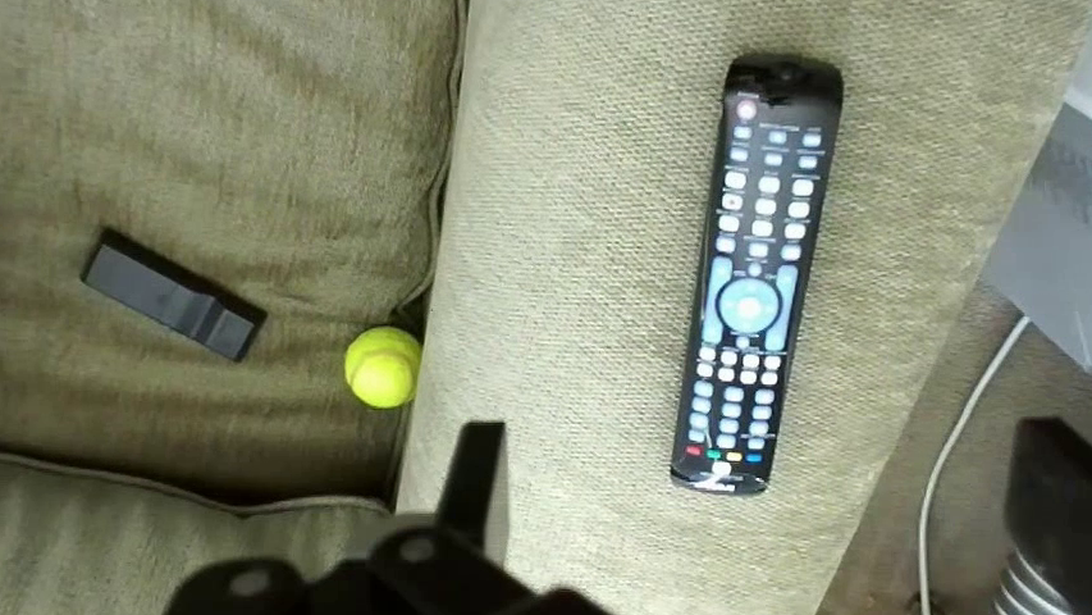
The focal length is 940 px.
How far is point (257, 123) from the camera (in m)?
0.683
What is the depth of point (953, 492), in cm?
139.3
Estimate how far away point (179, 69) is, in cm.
66.1
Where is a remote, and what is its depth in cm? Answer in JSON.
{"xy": [782, 91], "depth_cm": 38.3}
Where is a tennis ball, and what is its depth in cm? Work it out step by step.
Location: (384, 351)
Opposite edges: (382, 327), (382, 408)
Size in pixels = 408 - 327 = 81 px
Actual size ≈ 6.5 cm
Distance from the camera = focal length * actual size / size in pixels = 940 * 6.5 / 81 = 75.4 cm
